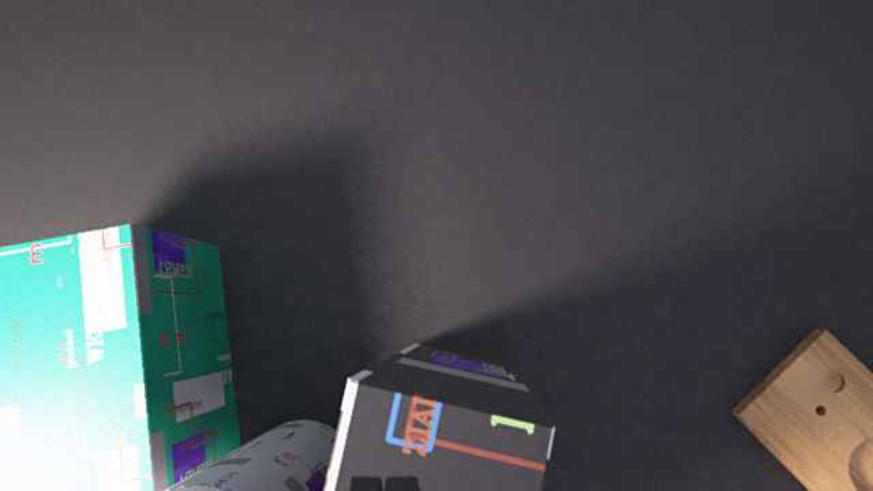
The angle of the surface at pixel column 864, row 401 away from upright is 90°.
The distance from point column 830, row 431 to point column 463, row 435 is 24 cm.
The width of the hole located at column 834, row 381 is 1 cm.
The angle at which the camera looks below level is 82°.
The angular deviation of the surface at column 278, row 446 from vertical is 0°.
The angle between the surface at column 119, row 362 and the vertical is 90°.
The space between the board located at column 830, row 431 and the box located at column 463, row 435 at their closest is 12 cm.
